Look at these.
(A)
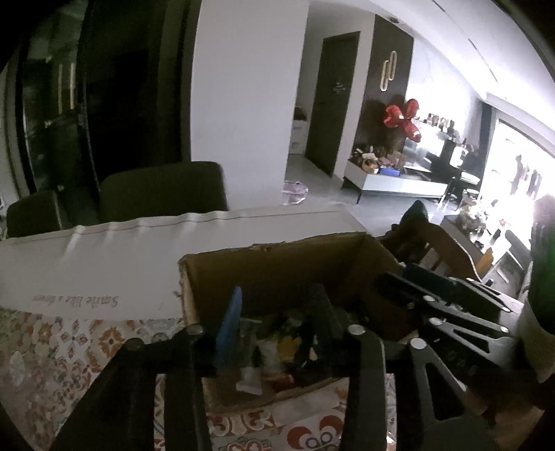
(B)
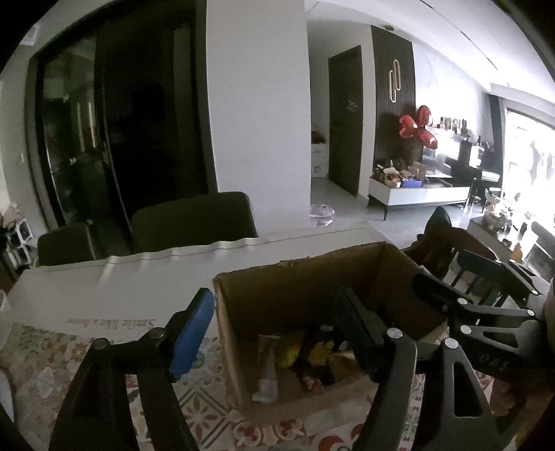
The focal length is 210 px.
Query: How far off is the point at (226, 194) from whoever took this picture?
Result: About 58.8 cm.
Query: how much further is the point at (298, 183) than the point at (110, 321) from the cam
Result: About 103.1 cm.
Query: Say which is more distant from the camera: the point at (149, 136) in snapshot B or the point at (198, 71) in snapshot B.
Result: The point at (149, 136) in snapshot B.
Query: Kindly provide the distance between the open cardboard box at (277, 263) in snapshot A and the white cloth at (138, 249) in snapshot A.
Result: About 33.0 cm.
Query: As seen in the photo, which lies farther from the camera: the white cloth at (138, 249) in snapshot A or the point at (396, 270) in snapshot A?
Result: The white cloth at (138, 249) in snapshot A.
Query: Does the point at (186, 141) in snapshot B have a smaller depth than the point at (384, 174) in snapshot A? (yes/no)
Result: Yes.
